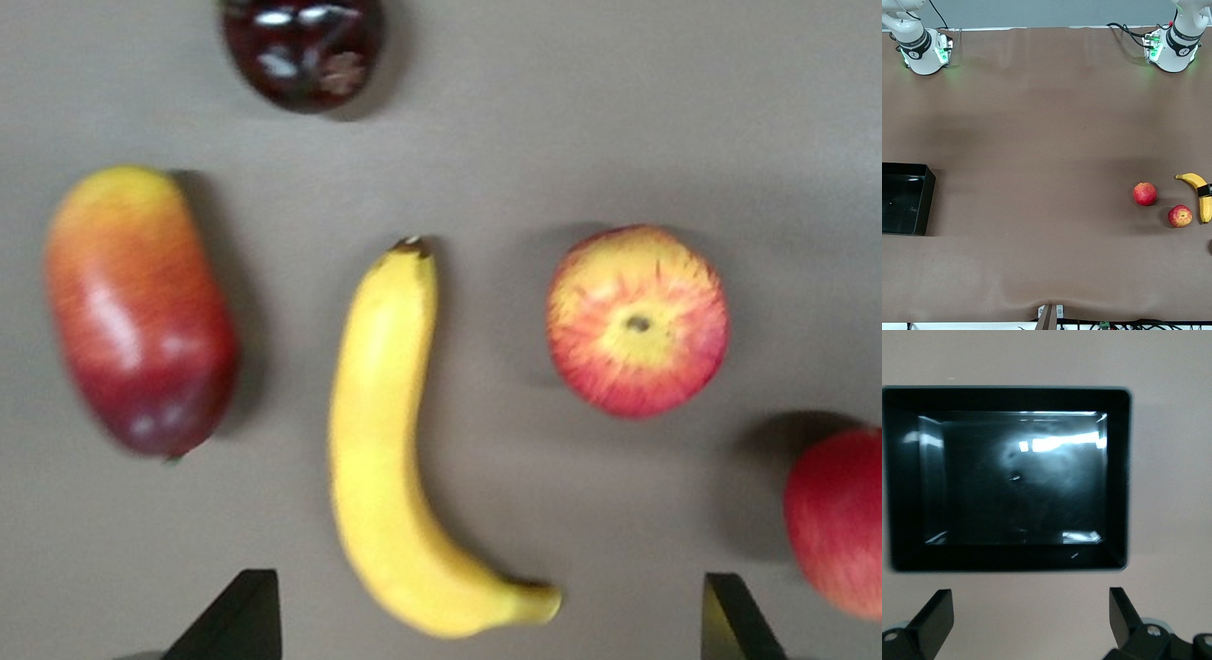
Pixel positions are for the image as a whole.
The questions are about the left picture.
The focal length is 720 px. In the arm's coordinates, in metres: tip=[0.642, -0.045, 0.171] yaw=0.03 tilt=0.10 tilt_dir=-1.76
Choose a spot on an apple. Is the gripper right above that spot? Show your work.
Apple: at (637, 321)
Spot straight below the gripper: (522, 405)
Offset right in the image: about 0.046 m
Offset up in the image: about 0.050 m
Image right, in the arm's axes = (cos(yaw), sin(yaw)) = (cos(0.03), sin(0.03)) = (1.000, 0.030)
Image up, in the arm's axes = (-sin(yaw), cos(yaw)) = (-0.030, 1.000)
Move = offset right * image right + offset up * image up = 0.046 * (1.000, 0.030) + 0.050 * (-0.030, 1.000) = (0.044, 0.051) m
Target = tip + move = (0.642, -0.045) + (0.044, 0.051) = (0.686, 0.006) m
Length of the move = sqrt(0.044^2 + 0.051^2) = 0.067 m
Lined up (within 0.02 m)? 0.067 >= 0.02, so no
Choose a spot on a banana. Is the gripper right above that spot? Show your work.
Banana: at (392, 462)
Spot straight below the gripper: (522, 405)
Offset right in the image: about -0.055 m
Offset up in the image: about -0.016 m
Image right, in the arm's axes = (cos(yaw), sin(yaw)) = (cos(0.03), sin(0.03)) = (1.000, 0.030)
Image up, in the arm's axes = (-sin(yaw), cos(yaw)) = (-0.030, 1.000)
Move = offset right * image right + offset up * image up = -0.055 * (1.000, 0.030) + (-0.016) * (-0.030, 1.000) = (-0.055, -0.018) m
Target = tip + move = (0.642, -0.045) + (-0.055, -0.018) = (0.587, -0.063) m
Length of the move = sqrt((-0.055)^2 + (-0.018)^2) = 0.058 m
Lined up (within 0.02 m)? 0.058 >= 0.02, so no
